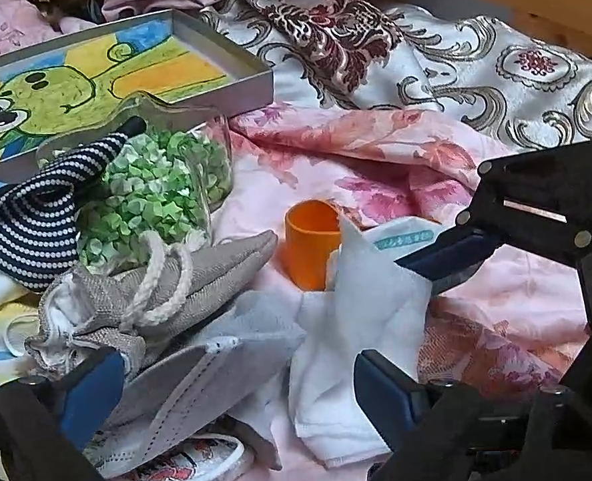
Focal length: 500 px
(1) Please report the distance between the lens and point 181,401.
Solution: 15.6 centimetres.
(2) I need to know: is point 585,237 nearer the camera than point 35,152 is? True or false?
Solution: True.
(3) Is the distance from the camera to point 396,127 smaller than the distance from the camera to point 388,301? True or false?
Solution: False.
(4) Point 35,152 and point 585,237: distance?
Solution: 33.2 centimetres.
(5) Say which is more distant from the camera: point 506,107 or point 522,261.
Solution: Point 506,107.
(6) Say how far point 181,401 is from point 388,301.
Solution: 9.4 centimetres.
